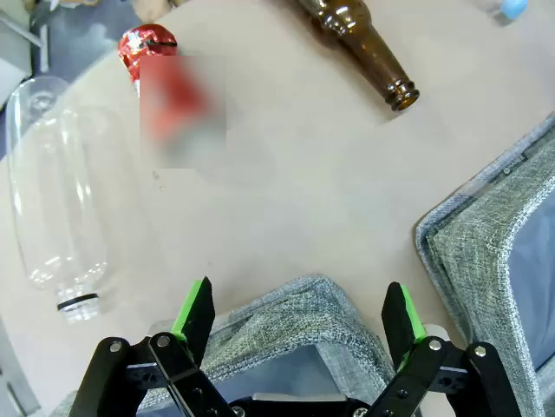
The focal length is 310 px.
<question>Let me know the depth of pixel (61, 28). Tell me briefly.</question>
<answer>114.5 centimeters or so.</answer>
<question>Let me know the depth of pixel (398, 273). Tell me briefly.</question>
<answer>20.5 centimeters or so.</answer>
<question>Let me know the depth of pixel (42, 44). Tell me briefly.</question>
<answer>115.7 centimeters or so.</answer>
